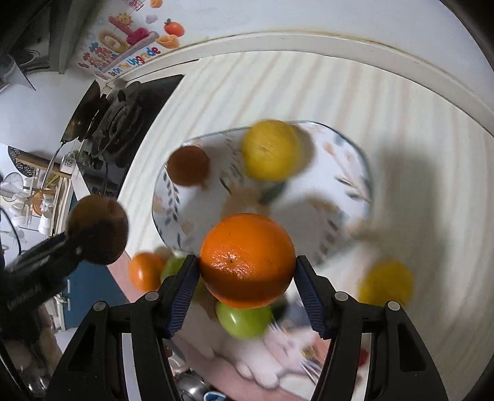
How much is the distance from the lemon at x=271, y=142 to the patterned oval plate at x=321, y=205 in mm?
82 mm

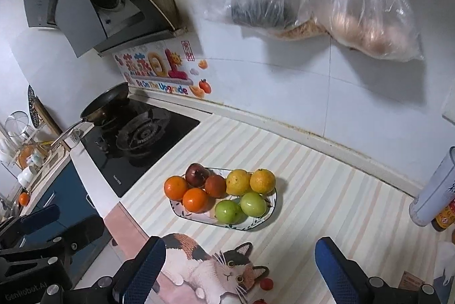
How much is the distance from the plate at x=208, y=217 to the green fruit at x=253, y=203 in mm?
123 mm

